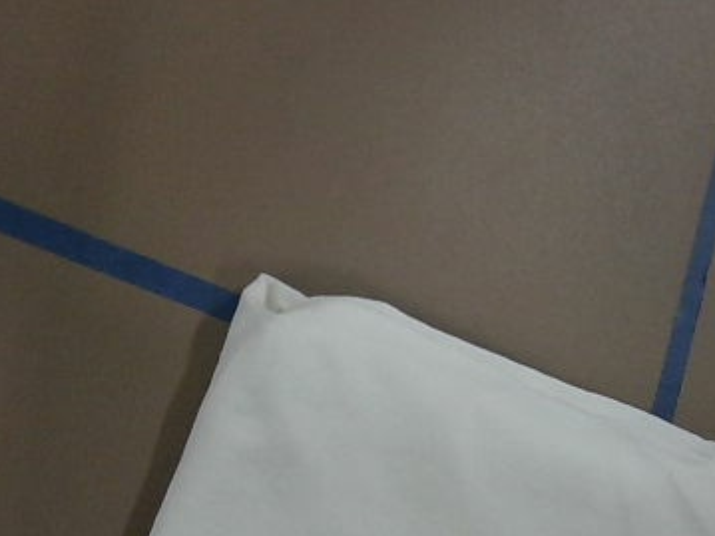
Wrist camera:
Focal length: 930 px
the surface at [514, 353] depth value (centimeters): 33.3
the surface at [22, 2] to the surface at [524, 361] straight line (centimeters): 20.7
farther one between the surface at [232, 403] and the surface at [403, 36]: surface at [403, 36]
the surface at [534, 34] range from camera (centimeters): 35.7
